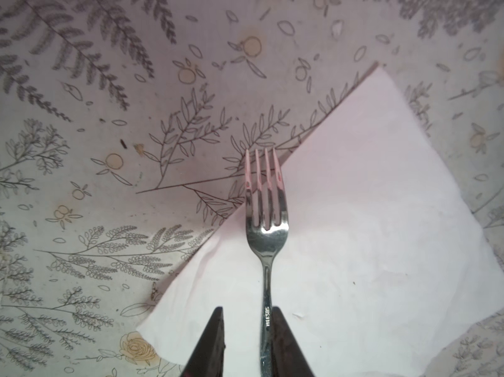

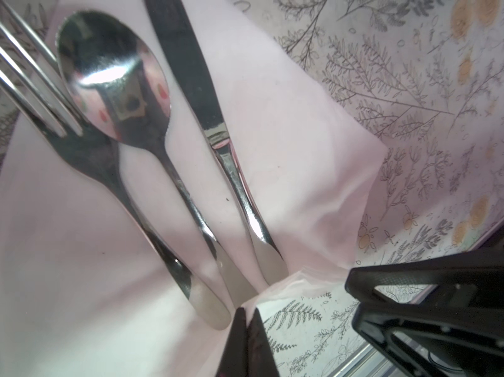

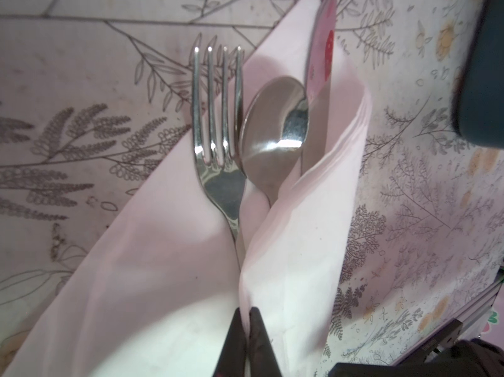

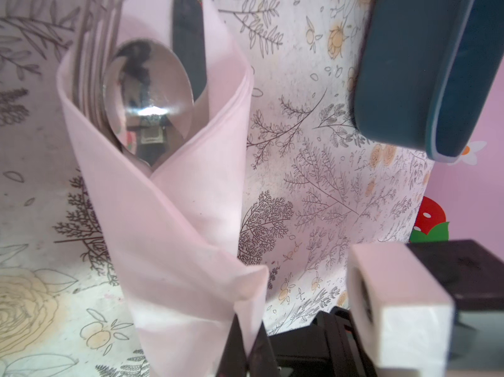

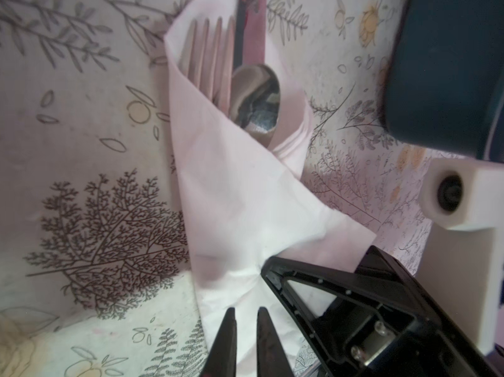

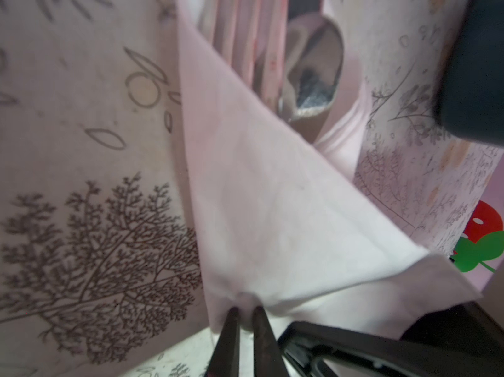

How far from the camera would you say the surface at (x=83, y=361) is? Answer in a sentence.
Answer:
The surface at (x=83, y=361) sits about 6.5cm away.
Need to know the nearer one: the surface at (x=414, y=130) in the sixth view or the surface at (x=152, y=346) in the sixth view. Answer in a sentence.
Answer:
The surface at (x=152, y=346) in the sixth view is closer to the camera.
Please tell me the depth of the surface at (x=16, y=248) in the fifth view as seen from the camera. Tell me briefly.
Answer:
Somewhere near 6.7cm.
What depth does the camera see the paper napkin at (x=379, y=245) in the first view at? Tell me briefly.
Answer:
About 13.6cm from the camera.
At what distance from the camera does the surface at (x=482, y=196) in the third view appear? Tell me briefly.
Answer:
Somewhere near 26.2cm.
